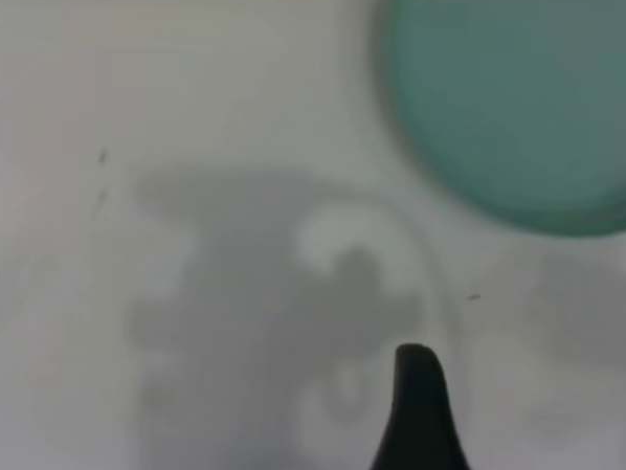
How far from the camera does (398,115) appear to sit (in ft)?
1.158

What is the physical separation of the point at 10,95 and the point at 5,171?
1.56 inches

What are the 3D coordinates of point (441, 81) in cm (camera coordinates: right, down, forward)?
(7.1, -8.5, 35.6)

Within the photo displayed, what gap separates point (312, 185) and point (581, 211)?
151mm

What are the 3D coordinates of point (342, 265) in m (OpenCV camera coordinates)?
(0.017, 0.017, 0.354)

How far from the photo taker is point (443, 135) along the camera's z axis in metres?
0.356

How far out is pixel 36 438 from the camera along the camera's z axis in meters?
0.344

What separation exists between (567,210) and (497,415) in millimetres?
121

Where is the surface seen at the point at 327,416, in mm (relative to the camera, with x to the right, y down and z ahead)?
(8, 100, 354)

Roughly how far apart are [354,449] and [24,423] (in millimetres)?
177

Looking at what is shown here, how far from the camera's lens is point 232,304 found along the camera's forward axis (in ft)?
1.149

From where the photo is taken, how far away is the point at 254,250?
35.1 cm

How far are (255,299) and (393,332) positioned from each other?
0.257 feet

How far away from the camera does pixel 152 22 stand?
34.8cm

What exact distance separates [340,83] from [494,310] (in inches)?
6.03

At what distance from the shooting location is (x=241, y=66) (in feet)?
1.152

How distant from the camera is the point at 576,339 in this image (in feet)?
1.191

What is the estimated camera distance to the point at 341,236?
35.4 centimetres
